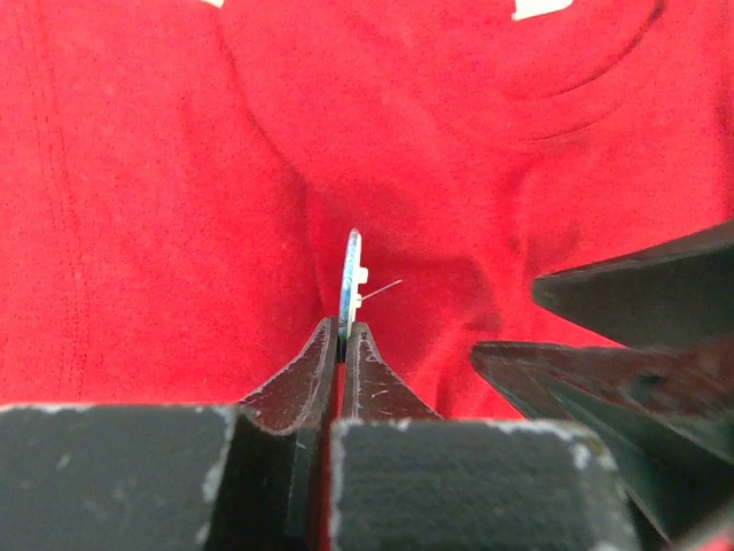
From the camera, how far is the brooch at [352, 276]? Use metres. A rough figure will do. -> Maybe 0.13m.
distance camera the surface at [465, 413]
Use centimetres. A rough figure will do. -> The camera is 24cm from the surface at [465, 413].
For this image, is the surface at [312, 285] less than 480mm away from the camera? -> yes
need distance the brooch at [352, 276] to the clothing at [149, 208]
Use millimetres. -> My estimate is 108mm.
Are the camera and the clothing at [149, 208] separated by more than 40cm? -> no
